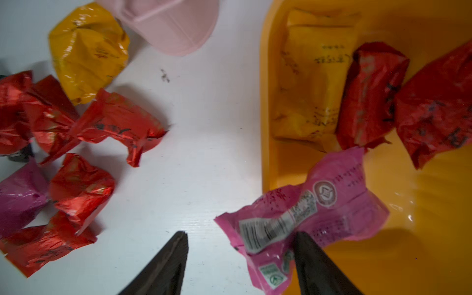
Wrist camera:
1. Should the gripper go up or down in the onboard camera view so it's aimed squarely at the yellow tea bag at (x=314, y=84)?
Up
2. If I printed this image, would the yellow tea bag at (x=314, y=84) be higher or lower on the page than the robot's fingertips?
Higher
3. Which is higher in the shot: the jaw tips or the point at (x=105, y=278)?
The jaw tips
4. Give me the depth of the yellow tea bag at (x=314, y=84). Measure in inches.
Around 5.0 inches
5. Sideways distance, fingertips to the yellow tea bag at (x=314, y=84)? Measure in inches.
Right 2.3 inches
